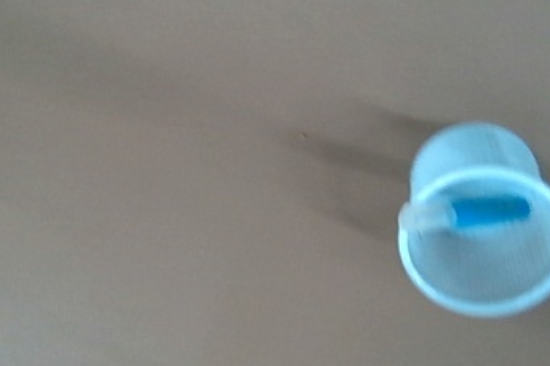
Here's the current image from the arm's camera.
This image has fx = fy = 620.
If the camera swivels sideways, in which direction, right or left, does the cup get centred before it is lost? right
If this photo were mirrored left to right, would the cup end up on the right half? no
